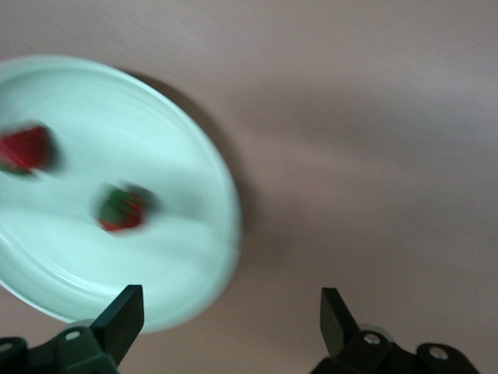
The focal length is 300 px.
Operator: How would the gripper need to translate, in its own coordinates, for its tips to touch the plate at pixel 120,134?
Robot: left: 76 millimeters, up: 96 millimeters, forward: 41 millimeters
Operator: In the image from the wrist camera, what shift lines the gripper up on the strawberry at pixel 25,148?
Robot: left: 135 millimeters, up: 86 millimeters
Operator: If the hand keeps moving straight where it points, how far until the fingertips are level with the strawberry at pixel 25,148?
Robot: 35 millimeters
